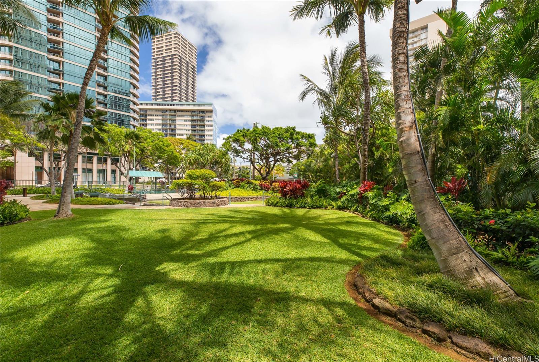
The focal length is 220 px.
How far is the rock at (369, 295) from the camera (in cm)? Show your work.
Opposite edges: (360, 288), (371, 301)
Actual span: about 26.4 cm
Apparent span = sqrt((371 - 360)^2 + (301 - 288)^2) = 17 px
Depth = focal length * actual span / apparent span = 220 * 26.4 / 17 = 341.6 cm
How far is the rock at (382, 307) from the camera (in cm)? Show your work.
Opposite edges: (371, 302), (395, 311)
Actual span: about 34.0 cm
Apparent span = sqrt((395 - 371)^2 + (311 - 302)^2) = 26 px
Depth = focal length * actual span / apparent span = 220 * 34.0 / 26 = 287.7 cm
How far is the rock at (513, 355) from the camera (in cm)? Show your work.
Opposite edges: (501, 355), (523, 355)
Actual span: about 20.9 cm
Apparent span = 523 - 501 = 22 px
Depth = focal length * actual span / apparent span = 220 * 20.9 / 22 = 209.0 cm
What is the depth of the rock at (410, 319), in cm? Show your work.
Opposite edges: (396, 309), (421, 327)
Actual span: about 37.8 cm
Apparent span = sqrt((421 - 396)^2 + (327 - 309)^2) = 31 px
Depth = focal length * actual span / apparent span = 220 * 37.8 / 31 = 268.3 cm
